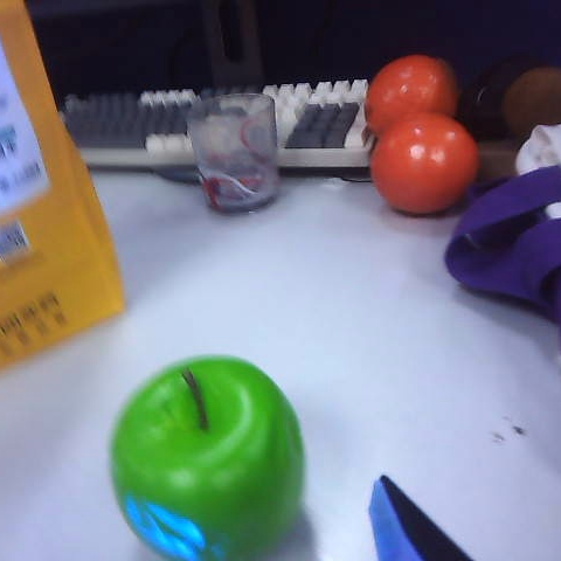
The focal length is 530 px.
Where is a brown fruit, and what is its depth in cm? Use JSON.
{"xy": [542, 99], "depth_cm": 38.9}
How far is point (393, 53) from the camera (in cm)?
58.5
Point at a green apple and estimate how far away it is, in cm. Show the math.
Location: (206, 456)
Edges: (110, 458), (304, 458)
Size in the image = 304 − 110 = 194 px
Physical size ≈ 7.4 cm
Distance from the camera = focal length × physical size / size in the image = 530 × 7.4 / 194 = 20.2 cm
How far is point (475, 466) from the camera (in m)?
0.245
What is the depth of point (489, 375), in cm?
28.7
